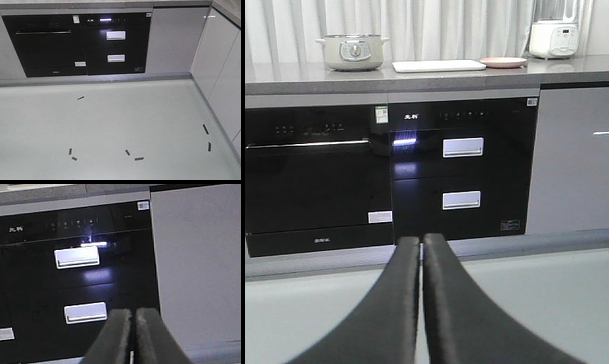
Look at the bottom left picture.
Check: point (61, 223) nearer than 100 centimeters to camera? Nope
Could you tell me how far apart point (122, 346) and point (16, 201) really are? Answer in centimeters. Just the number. 141.8
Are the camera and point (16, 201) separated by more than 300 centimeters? Nope
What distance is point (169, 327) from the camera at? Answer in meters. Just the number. 1.648
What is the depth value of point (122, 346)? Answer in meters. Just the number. 0.094
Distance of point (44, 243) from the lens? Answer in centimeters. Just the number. 150.9
